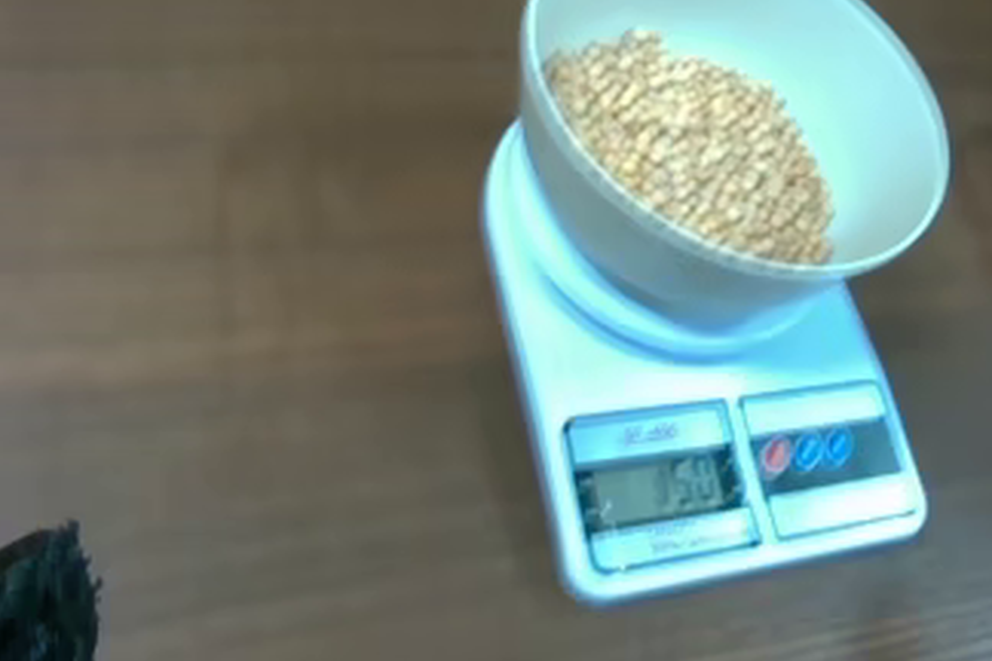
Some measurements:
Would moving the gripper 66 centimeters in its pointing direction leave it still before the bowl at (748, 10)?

No

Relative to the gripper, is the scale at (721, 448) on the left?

No

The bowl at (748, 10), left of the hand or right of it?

right

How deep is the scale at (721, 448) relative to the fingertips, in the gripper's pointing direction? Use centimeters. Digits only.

23.0

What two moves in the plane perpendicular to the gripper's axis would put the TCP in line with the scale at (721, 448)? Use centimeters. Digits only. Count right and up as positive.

(5.3, -16.1)

